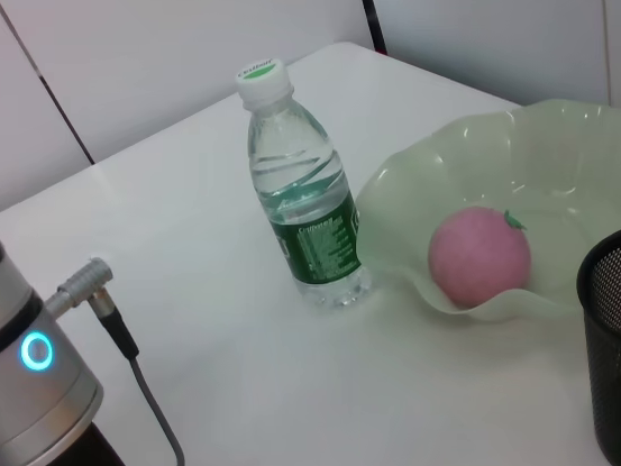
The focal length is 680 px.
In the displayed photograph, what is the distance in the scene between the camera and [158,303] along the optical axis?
1.834ft

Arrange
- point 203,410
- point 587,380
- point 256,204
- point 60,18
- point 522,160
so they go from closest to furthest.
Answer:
point 587,380
point 203,410
point 522,160
point 256,204
point 60,18

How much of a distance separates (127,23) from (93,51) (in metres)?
0.050

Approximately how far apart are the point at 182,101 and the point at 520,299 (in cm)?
59.2

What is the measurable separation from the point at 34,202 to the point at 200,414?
444 millimetres

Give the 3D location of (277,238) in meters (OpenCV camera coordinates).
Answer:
(-0.022, 0.004, 0.463)

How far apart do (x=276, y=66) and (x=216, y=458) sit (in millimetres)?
238

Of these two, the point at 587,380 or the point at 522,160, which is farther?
the point at 522,160

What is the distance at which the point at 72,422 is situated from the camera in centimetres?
27.2

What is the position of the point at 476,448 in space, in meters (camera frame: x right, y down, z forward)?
(0.089, 0.116, 0.365)

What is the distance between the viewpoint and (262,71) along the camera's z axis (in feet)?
1.318

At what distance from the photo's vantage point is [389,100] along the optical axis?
2.353 ft

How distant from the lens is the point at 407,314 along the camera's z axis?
46.1 centimetres

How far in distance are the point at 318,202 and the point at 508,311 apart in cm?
13.4

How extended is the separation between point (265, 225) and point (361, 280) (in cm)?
15.0

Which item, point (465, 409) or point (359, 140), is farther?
point (359, 140)

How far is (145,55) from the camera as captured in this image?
804 millimetres

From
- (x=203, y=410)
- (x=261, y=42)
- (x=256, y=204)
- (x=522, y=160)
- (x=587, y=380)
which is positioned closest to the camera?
(x=587, y=380)

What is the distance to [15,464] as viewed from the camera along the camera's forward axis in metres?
0.260

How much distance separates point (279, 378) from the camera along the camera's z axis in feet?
1.475

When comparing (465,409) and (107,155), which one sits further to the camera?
(107,155)

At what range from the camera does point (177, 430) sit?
441mm

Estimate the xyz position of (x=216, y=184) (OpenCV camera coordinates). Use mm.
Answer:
(-96, -49, 690)
